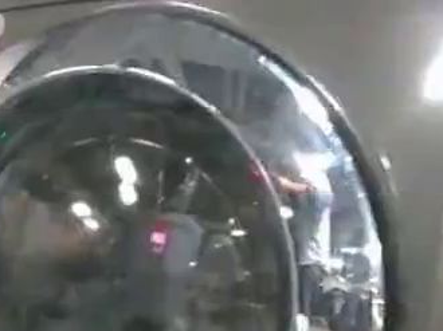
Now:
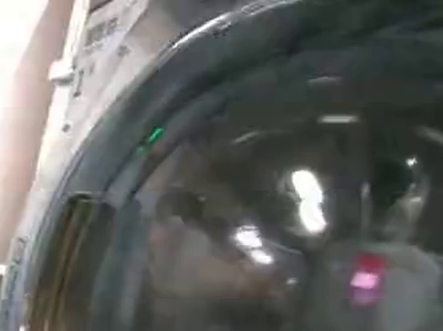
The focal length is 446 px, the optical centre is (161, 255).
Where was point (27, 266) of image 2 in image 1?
out of view
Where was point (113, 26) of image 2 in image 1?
out of view
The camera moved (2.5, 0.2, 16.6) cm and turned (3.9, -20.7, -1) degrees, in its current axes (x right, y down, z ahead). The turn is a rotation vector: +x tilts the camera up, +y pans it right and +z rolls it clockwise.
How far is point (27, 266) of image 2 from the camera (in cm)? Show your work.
Match in image 1: out of view, so can't triangulate
Depth by eye ≈ 37.7 cm
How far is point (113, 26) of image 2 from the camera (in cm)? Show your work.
Match in image 1: out of view, so can't triangulate
Depth by eye ≈ 43.0 cm
